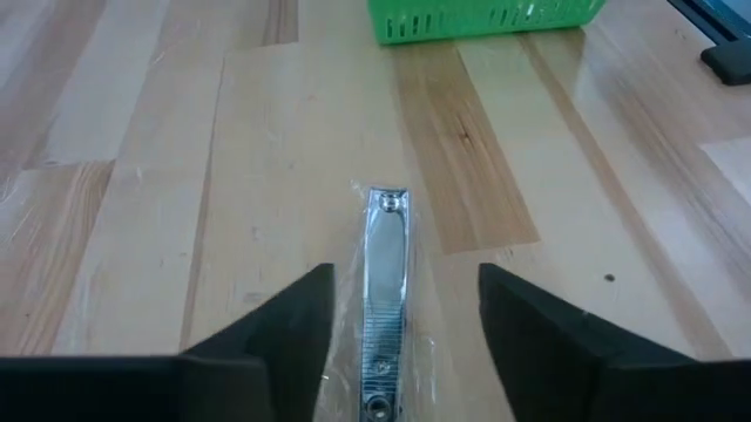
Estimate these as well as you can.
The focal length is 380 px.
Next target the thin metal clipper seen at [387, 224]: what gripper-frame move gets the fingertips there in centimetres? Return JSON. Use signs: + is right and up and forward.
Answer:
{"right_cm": -0.7, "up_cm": 0.4, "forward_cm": 3.3}
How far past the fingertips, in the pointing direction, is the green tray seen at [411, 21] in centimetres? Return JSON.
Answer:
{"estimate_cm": 12.8}
